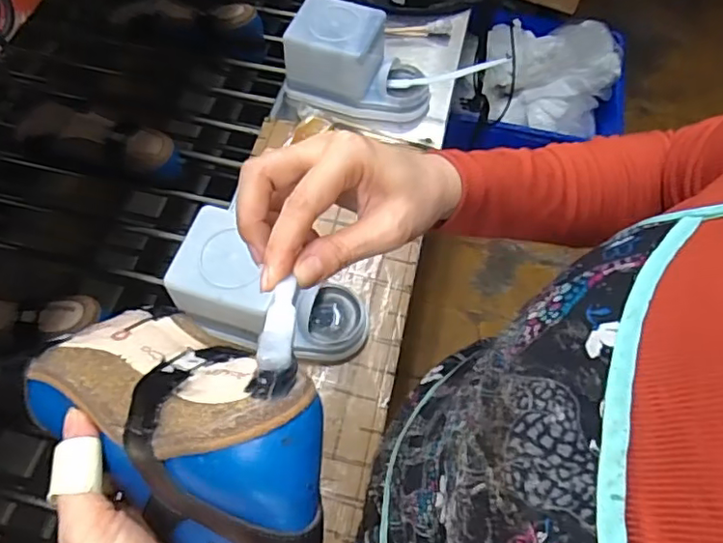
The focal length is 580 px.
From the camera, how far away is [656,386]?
20.3 centimetres

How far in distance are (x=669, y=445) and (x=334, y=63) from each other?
2.127 feet

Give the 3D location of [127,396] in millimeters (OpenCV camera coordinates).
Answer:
(-108, 57, 270)

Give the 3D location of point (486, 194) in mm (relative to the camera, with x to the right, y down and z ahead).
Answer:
(72, -46, 336)

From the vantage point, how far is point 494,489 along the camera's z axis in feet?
0.72

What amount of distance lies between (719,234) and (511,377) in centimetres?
9.7

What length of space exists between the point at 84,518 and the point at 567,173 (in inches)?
12.67

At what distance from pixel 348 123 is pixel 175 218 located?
456 mm

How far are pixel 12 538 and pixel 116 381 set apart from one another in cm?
75.7

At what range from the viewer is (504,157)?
352 millimetres

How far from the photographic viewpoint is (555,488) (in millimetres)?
201

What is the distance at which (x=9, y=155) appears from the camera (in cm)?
77.8

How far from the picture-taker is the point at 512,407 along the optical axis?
0.754ft

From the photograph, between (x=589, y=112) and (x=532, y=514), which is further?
(x=589, y=112)

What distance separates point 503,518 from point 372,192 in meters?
0.16

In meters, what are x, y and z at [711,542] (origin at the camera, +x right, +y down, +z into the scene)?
(0.094, 0.072, 0.166)

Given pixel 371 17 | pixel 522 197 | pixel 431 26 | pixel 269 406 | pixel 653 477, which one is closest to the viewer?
pixel 653 477

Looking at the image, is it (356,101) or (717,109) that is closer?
(356,101)

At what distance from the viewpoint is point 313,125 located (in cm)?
71.7

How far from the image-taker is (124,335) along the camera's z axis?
1.013 feet

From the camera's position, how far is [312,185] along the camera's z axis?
0.887 feet

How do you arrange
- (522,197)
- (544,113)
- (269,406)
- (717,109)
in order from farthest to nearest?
(717,109) > (544,113) > (522,197) > (269,406)

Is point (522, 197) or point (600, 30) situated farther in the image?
point (600, 30)
